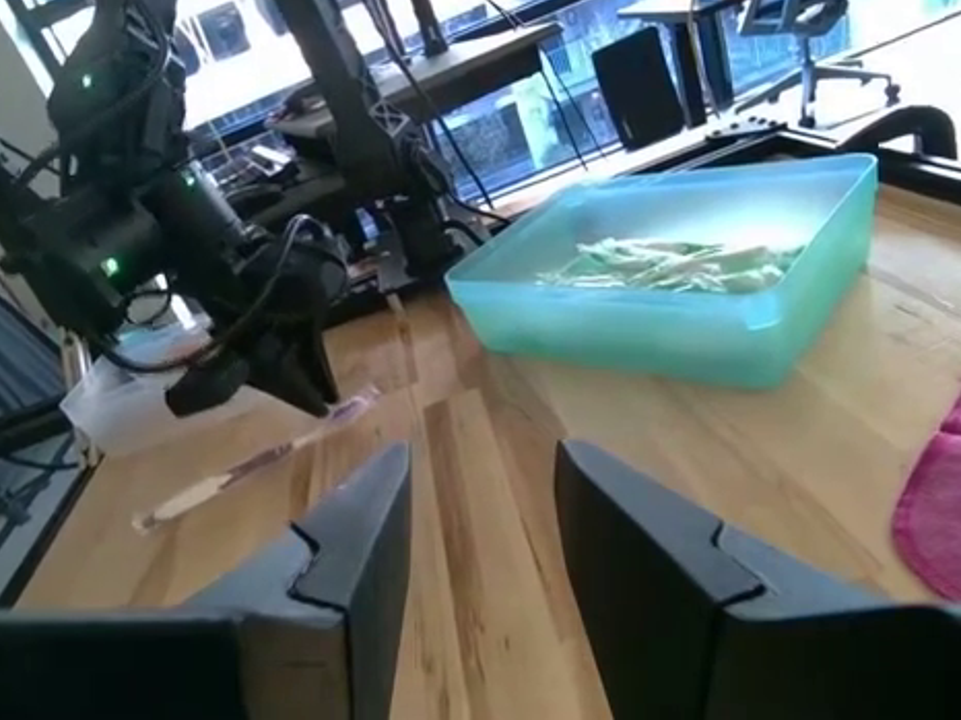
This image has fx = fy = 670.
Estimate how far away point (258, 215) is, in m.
1.030
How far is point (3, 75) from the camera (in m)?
3.050
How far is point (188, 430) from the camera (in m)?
0.604
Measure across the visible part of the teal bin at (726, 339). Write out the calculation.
Actual size ≈ 26.9 cm
Opposite edges: (461, 305), (863, 265)
Size in pixels = √((863 - 461)² + (305 - 265)²) = 404 px
